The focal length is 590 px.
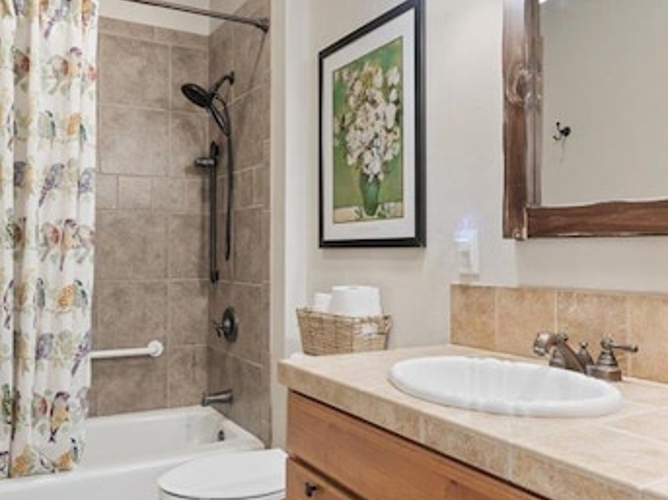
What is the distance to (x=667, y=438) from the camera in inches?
34.7

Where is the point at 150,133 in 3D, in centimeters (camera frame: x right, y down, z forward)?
(-95, -60, 302)

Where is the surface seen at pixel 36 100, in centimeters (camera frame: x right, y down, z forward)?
(-117, -59, 228)

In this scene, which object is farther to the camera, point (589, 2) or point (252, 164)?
point (252, 164)

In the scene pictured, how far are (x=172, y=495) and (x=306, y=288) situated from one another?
3.40 ft

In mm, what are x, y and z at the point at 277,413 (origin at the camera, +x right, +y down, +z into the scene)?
(-242, 691, 2477)

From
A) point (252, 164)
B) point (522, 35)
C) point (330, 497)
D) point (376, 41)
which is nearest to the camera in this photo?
point (330, 497)

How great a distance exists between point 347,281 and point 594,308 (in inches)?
40.1

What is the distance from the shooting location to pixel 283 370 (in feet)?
4.72

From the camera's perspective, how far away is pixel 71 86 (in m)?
2.34

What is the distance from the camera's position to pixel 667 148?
1.28m

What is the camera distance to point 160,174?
305 cm

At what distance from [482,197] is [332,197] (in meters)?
0.76

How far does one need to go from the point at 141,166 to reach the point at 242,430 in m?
1.42

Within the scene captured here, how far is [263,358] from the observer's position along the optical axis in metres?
2.59

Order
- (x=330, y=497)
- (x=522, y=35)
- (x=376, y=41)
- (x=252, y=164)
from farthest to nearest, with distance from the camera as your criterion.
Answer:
(x=252, y=164) → (x=376, y=41) → (x=522, y=35) → (x=330, y=497)

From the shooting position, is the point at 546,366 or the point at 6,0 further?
the point at 6,0

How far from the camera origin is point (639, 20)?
1.35 meters

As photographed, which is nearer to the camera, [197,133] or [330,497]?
[330,497]

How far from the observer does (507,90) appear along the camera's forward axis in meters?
1.56

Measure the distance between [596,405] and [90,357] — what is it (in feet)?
7.16

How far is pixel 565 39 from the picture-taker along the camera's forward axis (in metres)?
1.47

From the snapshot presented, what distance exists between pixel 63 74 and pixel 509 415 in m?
2.17
